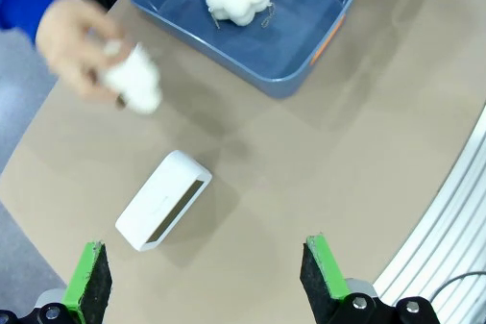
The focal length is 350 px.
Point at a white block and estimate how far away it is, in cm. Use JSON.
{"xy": [161, 212], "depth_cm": 42.2}
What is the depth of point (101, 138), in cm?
53.9
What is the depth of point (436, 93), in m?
0.413
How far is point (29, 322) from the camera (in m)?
0.088
